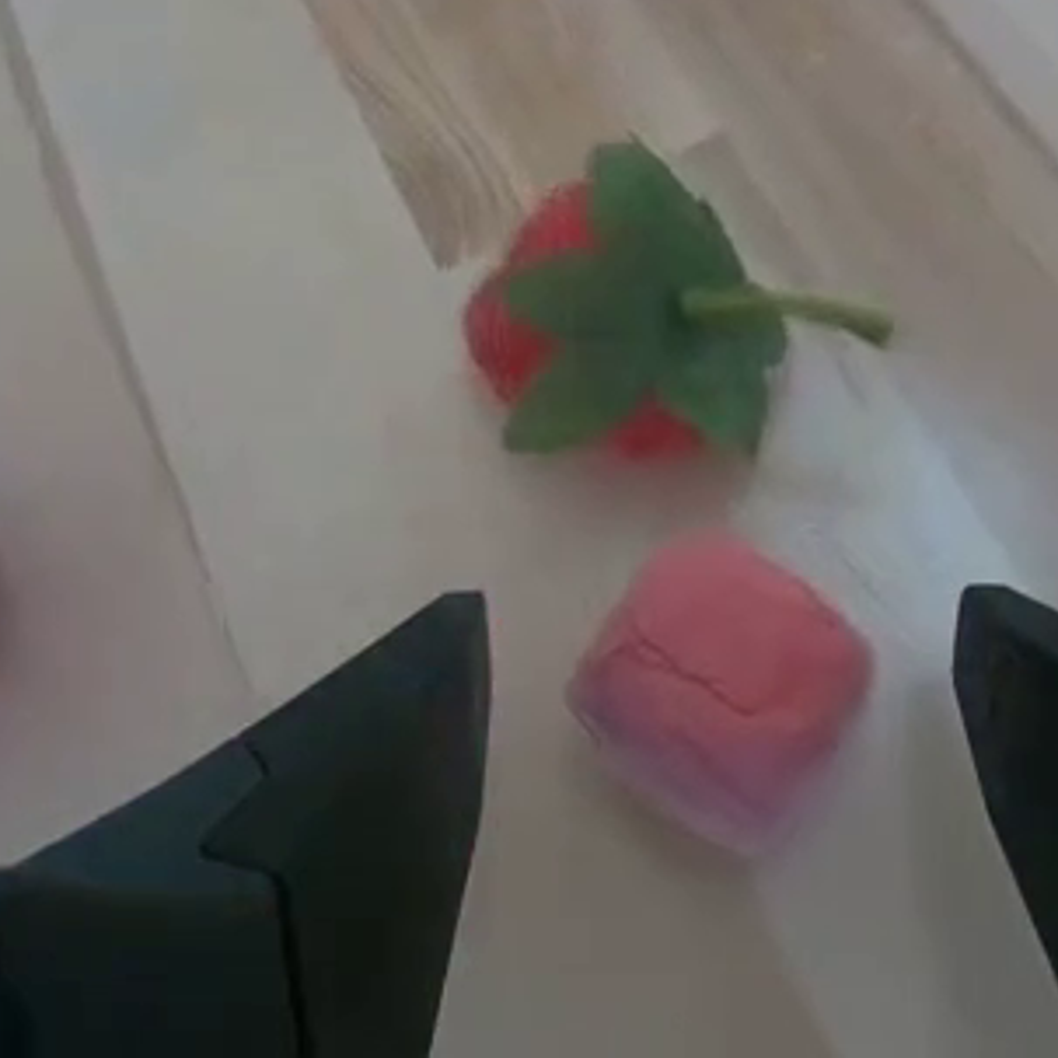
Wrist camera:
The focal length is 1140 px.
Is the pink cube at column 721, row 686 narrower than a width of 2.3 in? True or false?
true
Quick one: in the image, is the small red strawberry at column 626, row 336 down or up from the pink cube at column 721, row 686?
up
